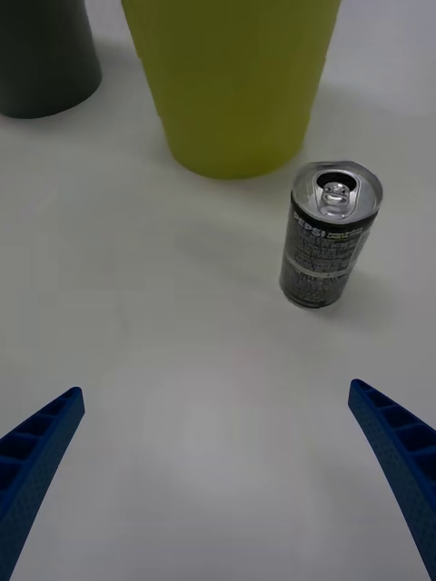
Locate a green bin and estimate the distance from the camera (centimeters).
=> (231, 81), 27.4 cm
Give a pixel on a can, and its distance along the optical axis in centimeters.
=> (328, 241), 21.0 cm
